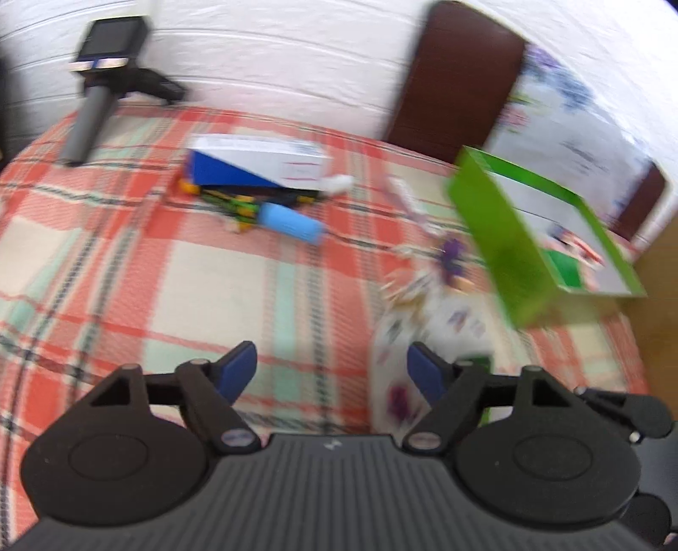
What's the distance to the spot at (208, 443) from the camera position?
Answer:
0.061 m.
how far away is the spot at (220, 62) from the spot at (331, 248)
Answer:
0.324 m.
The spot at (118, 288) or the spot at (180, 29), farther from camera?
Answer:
The spot at (180, 29).
